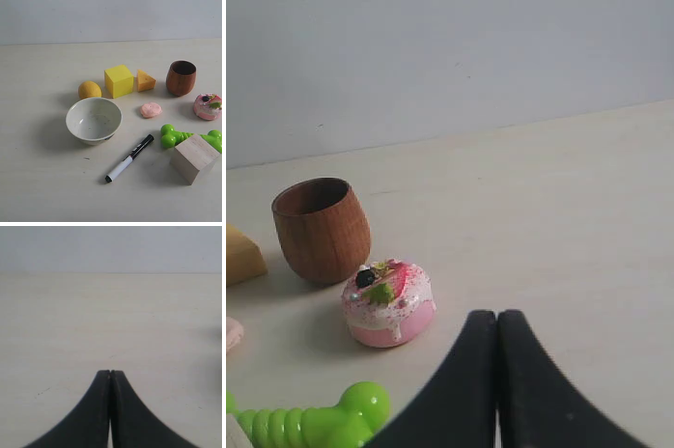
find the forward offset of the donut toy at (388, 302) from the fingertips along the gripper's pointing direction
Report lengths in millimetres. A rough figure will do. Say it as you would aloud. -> one hundred ninety-five millimetres
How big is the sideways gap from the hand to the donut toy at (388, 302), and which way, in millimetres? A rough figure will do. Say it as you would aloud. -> left seventy-three millimetres
